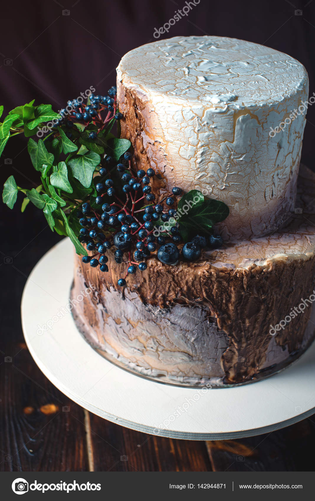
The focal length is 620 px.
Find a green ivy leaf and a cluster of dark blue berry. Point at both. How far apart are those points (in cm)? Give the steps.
Green ivy leaf: pixel (72, 236), depth ≈ 52.7 cm
Cluster of dark blue berry: pixel (91, 112), depth ≈ 53.6 cm
Difference in the image plane ≈ 10.9 cm
Depth difference = 53.6 − 52.7 = 0.9 cm
Total distance = √(difference in the image plane² + depth difference²) = √(10.9² + 0.9²) = 10.9 cm
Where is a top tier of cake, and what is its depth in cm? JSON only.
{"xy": [219, 123], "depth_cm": 49.7}
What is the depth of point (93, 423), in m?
0.670
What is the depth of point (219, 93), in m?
0.503
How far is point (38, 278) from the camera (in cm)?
71.8
